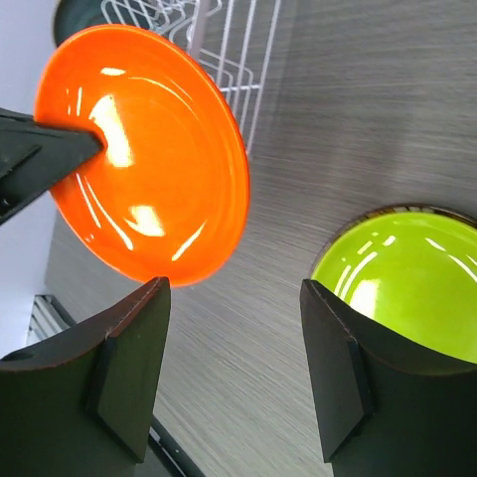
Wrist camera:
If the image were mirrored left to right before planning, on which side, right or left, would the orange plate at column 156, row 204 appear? right
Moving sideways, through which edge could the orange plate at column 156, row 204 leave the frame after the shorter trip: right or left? left
